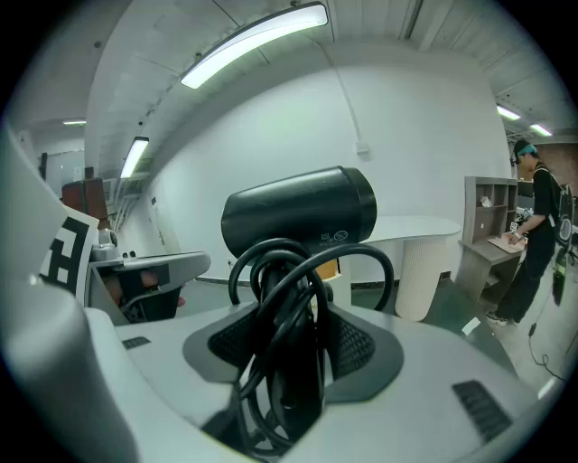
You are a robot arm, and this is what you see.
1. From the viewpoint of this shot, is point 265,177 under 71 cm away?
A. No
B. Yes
A
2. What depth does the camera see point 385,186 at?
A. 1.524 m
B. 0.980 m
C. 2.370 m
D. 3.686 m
B
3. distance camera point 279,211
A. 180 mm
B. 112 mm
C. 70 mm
B
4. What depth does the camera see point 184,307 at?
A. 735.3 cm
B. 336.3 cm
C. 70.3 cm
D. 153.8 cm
D
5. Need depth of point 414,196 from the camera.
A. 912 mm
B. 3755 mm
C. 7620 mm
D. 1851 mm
A
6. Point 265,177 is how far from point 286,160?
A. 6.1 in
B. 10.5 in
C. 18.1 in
B
